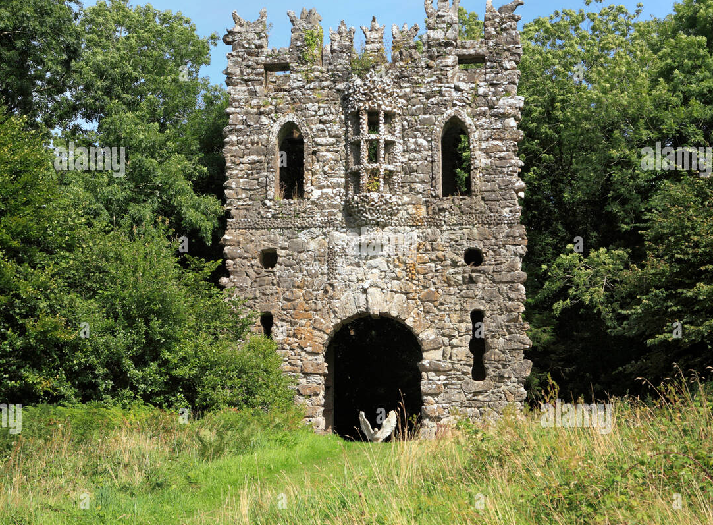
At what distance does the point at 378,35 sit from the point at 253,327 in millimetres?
7540

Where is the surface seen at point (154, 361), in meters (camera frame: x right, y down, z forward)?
(-3.90, 1.91, 14.45)

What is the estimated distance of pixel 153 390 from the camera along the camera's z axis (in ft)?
46.0

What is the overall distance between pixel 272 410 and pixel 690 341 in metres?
8.61

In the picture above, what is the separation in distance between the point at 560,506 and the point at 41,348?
9.83 meters

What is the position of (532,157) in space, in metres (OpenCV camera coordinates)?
(5.82, -3.49, 24.48)

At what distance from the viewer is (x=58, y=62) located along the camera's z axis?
2147cm

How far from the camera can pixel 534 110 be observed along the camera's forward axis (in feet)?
78.5

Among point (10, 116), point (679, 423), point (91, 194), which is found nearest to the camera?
point (679, 423)

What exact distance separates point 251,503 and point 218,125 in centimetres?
1774

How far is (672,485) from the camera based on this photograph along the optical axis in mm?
7240

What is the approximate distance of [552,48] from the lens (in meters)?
27.1

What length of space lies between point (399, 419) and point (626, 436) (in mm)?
11681

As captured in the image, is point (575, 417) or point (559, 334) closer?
point (575, 417)

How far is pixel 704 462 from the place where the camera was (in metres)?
7.46

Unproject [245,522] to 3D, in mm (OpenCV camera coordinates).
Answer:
(-1184, 2771, 7910)

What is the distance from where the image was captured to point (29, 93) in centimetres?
2142

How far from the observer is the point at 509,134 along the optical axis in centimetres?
1704

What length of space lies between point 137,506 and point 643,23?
83.2 ft

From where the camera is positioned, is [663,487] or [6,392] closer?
[663,487]

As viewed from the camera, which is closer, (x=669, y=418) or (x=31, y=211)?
(x=669, y=418)

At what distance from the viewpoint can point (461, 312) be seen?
54.2 feet

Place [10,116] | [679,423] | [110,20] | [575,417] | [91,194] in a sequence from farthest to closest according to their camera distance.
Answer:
[110,20]
[91,194]
[10,116]
[575,417]
[679,423]
